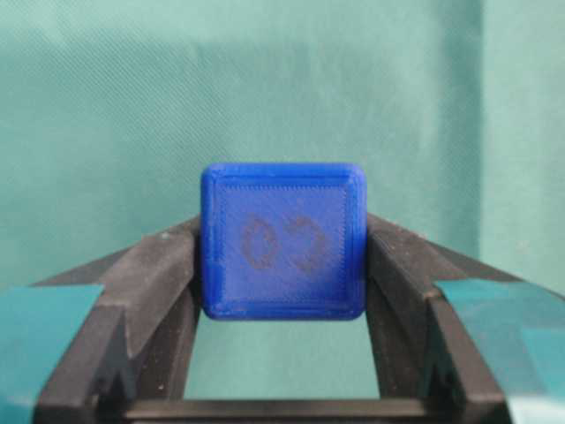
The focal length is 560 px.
Locate a blue block and estimate the distance from the camera (centimeters).
=> (282,240), 13 centimetres
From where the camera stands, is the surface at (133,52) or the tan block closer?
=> no tan block in view
